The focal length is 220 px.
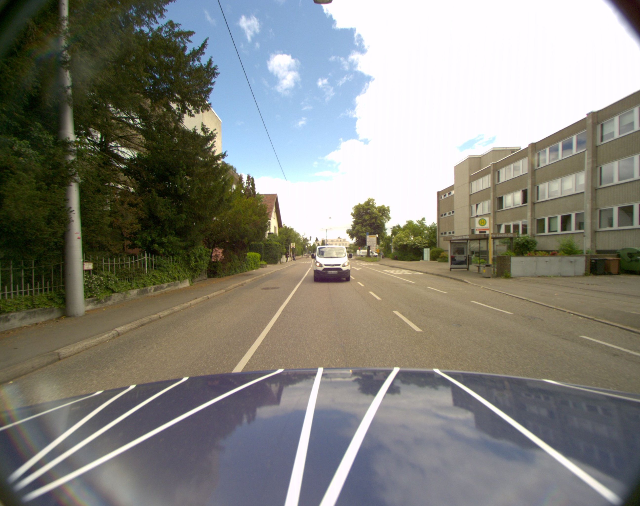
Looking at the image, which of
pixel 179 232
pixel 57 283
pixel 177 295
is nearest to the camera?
pixel 57 283

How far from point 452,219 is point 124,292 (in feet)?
133

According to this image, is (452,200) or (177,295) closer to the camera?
(177,295)

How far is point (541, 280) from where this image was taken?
399 inches

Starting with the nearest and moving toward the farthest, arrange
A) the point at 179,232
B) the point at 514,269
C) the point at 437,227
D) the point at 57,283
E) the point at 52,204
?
the point at 52,204 < the point at 57,283 < the point at 179,232 < the point at 514,269 < the point at 437,227

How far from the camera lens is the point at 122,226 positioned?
6.59 m

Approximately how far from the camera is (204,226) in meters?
10.3

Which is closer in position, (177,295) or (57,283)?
(57,283)

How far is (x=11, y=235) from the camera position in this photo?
13.8 feet

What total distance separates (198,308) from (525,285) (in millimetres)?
12935

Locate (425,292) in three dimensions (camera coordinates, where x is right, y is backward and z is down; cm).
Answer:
(401, -865, 143)

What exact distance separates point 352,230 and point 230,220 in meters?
44.8

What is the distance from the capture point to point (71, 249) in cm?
520

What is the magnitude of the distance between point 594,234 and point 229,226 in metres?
27.0

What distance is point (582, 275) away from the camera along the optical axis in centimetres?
1131

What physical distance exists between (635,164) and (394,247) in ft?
93.9

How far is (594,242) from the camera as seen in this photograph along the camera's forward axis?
1735cm

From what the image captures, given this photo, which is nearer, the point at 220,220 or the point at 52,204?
the point at 52,204

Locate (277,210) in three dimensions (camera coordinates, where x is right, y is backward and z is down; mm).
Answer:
(-8748, -45411, -8995)

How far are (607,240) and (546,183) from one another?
7172 millimetres

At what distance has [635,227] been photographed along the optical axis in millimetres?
15061

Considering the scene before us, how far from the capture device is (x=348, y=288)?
951 cm

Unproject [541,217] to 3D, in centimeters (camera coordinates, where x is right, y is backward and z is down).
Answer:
(2189, -2236, -376)
